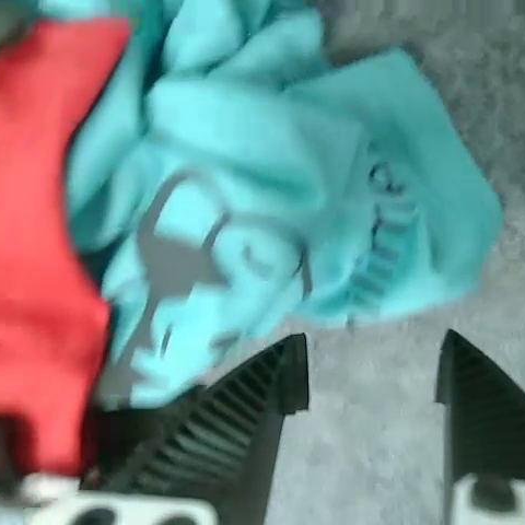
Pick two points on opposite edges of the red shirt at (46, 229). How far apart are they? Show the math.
True size ≈ 13.3 cm
Edges: (29, 473), (61, 22)
Apparent size = √((61 - 29)² + (473 - 22)²) = 452 px
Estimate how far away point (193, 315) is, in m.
0.142
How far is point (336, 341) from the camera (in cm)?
19.2
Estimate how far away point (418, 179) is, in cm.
16.2
